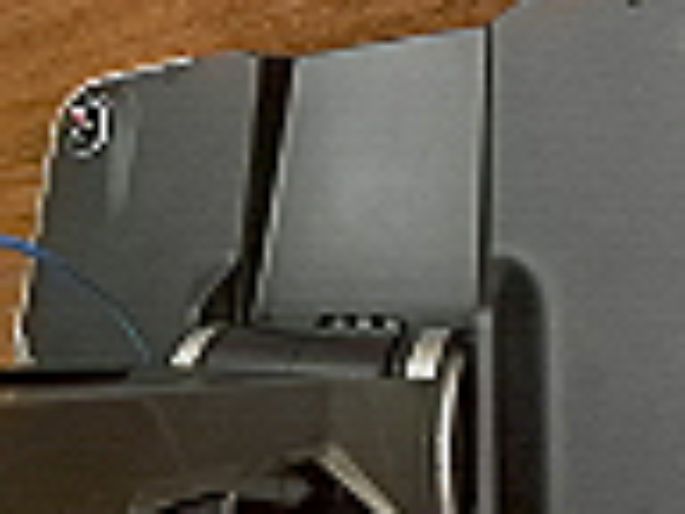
What's the range from the camera to the surface at (310, 260)?
49.1 centimeters.
What's the range from the camera to the surface at (96, 396)?
16.5 centimeters.
What's the range from the camera to the surface at (574, 431)?
38.1 centimeters.
What's the range from the camera to the surface at (574, 496)?
37.5 centimeters.
What's the range from the camera to the surface at (367, 153)?
50.1 centimeters.
